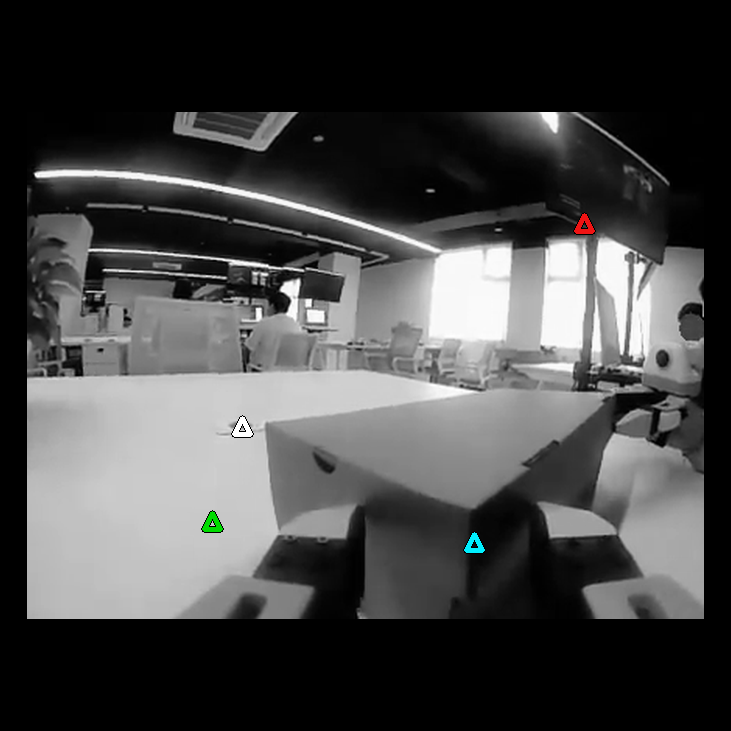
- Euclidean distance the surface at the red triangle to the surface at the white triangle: 94 cm
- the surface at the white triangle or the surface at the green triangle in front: the surface at the green triangle
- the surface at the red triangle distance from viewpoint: 68 cm
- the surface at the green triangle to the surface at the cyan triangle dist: 23 cm
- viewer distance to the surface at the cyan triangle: 9 cm
